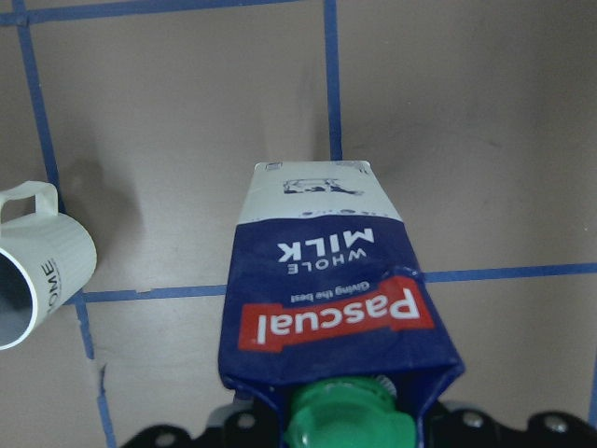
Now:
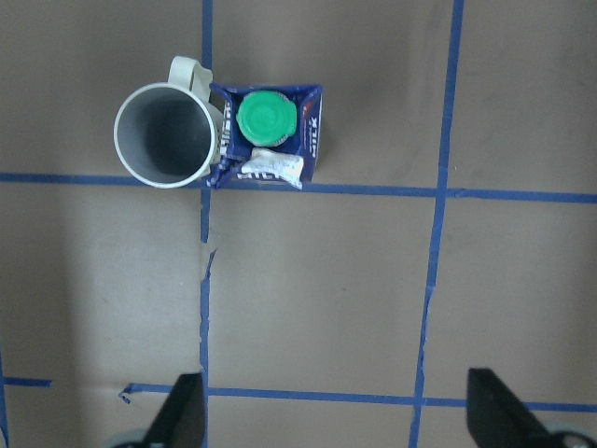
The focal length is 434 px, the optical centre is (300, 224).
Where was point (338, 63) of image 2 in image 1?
[201, 152]
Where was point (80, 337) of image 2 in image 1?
out of view
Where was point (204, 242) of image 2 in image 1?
[92, 359]
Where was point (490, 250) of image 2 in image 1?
hidden
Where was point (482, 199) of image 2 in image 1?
hidden
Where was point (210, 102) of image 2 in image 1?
[64, 212]
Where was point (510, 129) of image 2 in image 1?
[415, 205]
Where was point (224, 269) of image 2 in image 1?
[118, 383]
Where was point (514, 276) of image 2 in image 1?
hidden
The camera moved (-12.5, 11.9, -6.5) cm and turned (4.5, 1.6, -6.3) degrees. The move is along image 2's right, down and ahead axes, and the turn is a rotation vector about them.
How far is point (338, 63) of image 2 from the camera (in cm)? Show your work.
In image 1: (201, 152)
Lens distortion: small
Corrected for the turn = (201, 152) rotated by (-4.5, -1.6, 6.3) degrees = (196, 175)
Shift in x = 196 - 338 = -142 px
Pixels from centre = 196 - 300 = -104 px
Depth = (focal length * move right - pixels from centre * move ahead) / shift = (434 * (-12.5) - (-104) * (-6.5)) / (-142) = (-5425 - 676) / (-142) = -6101 / (-142) = 43.0 cm
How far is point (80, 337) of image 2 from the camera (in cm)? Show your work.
In image 1: out of view, so can't triangulate
Depth by eye ~ 49.0 cm
